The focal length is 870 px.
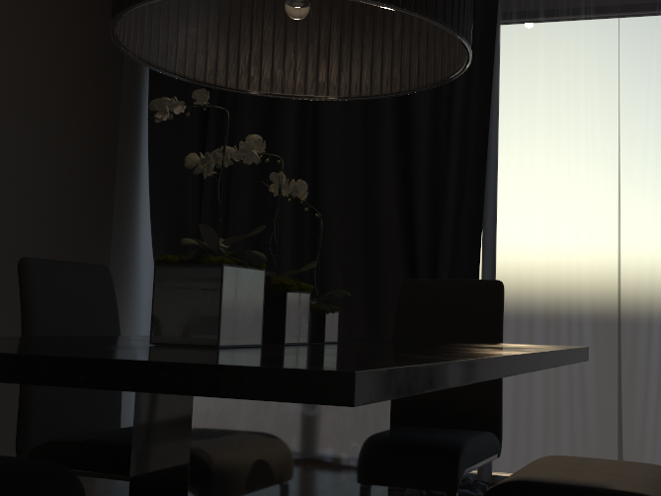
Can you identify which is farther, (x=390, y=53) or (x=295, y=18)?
(x=390, y=53)

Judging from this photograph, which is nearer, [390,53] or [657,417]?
[390,53]

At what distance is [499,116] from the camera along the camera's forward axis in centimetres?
456

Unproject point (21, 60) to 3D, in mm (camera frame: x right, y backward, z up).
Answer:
(-1416, -4145, 865)

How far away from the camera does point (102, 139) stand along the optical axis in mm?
4708

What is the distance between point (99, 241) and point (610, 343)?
2.69m

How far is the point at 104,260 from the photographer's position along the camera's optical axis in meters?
4.74

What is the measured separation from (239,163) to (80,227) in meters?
0.87

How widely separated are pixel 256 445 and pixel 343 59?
90 cm

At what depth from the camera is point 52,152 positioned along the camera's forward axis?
4.35 meters

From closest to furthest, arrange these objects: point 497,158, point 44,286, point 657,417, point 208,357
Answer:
1. point 208,357
2. point 44,286
3. point 657,417
4. point 497,158

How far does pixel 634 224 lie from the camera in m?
4.25

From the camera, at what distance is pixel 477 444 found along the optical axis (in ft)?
8.21

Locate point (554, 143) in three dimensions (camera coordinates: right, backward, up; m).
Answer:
(1.16, -4.42, 0.54)

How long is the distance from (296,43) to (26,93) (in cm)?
263

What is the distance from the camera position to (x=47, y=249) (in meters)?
4.33

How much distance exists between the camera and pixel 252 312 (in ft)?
5.51

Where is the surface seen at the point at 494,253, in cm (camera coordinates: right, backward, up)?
(86, -450, -3)

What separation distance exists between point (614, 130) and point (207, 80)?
269 cm

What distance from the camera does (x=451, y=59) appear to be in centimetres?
198

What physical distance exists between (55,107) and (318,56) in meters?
2.70

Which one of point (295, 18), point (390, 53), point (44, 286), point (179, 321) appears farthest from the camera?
point (44, 286)

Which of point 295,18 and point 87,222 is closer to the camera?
point 295,18
